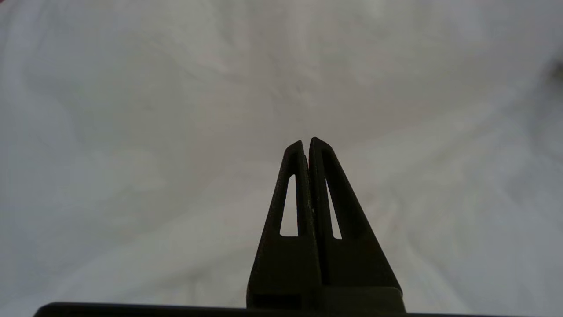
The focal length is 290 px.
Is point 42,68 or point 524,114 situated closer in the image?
point 42,68

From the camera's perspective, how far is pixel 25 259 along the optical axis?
262 millimetres

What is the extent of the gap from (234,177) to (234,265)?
8.2 cm

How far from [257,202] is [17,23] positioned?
0.26 meters

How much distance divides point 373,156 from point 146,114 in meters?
0.22

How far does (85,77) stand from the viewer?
243mm

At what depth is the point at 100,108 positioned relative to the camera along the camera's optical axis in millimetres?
248

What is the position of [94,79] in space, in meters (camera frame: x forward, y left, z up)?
(0.243, 0.159, 0.072)

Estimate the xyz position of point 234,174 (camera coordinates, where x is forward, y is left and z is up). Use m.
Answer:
(0.279, 0.045, -0.011)

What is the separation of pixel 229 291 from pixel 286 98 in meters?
0.18

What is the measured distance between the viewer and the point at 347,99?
25.5 cm

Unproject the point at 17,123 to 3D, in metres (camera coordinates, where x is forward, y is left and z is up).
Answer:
(0.249, 0.230, 0.035)

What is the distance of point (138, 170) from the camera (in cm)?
26.2

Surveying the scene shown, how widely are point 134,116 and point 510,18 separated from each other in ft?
1.03

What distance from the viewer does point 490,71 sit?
24.6cm

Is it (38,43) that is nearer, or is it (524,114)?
(38,43)

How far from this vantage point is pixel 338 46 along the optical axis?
234mm

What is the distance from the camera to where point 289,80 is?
0.25 m

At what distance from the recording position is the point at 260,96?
25.5 cm
